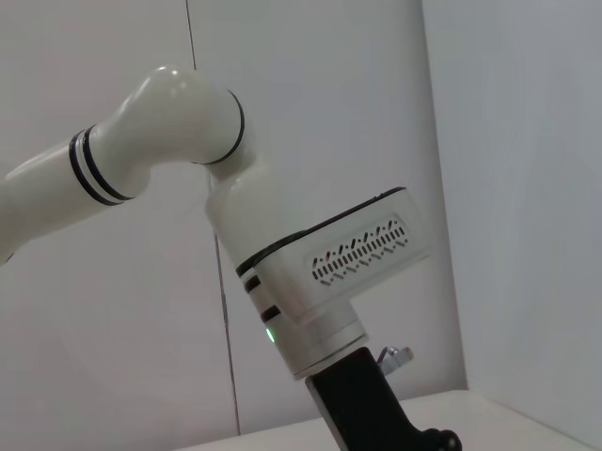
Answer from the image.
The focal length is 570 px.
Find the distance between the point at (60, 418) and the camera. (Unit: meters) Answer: approximately 0.763 meters
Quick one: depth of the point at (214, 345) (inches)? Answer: approximately 31.4 inches
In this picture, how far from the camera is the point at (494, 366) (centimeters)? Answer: approximately 78.8 centimeters
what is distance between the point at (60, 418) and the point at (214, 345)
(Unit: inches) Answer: approximately 8.6 inches
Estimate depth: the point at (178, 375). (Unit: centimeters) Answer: approximately 78.8 centimeters
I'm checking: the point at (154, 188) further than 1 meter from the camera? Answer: no
